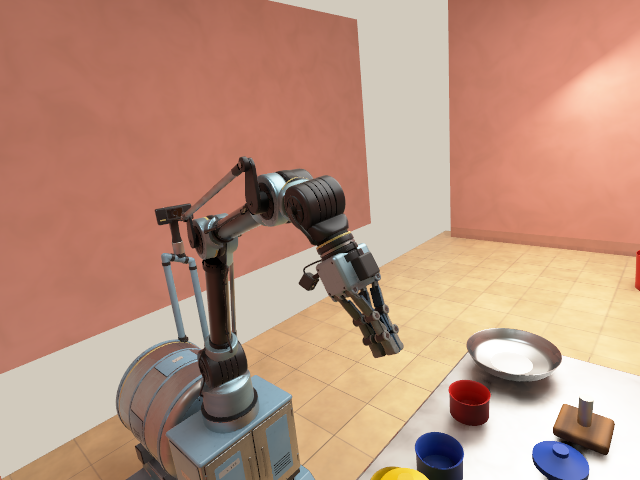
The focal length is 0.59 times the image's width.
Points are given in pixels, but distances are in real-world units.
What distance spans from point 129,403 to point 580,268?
4.01 metres

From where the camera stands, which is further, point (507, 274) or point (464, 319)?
point (507, 274)

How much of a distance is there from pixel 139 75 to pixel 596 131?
4432mm

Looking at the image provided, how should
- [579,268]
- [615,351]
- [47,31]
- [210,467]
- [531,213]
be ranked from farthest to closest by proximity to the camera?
[531,213] > [579,268] > [47,31] > [615,351] > [210,467]

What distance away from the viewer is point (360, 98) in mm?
5846

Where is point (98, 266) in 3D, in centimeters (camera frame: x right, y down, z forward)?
(-195.9, 23.4, 340.9)

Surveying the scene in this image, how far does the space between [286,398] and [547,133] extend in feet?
13.50

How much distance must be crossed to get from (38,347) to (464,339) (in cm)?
336.3

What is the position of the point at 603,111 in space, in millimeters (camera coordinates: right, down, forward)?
(2778, -1259, 3776)

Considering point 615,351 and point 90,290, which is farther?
point 90,290

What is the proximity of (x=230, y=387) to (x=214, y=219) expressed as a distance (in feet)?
2.01

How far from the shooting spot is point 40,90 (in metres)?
2.97

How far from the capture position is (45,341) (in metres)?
3.17

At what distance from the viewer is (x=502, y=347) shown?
116.5 cm

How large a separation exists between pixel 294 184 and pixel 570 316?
121.20 inches

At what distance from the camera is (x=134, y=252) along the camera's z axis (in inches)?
142.72

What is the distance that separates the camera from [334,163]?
5.57 m

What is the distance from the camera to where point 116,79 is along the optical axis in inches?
131.92

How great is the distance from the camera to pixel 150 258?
147.37 inches

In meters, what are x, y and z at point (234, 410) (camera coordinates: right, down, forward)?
(-0.286, 0.571, 1.290)

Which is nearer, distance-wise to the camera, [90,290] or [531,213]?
[90,290]

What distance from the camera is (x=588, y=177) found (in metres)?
4.00

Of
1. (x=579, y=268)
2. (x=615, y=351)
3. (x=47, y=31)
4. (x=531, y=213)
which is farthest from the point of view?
(x=531, y=213)
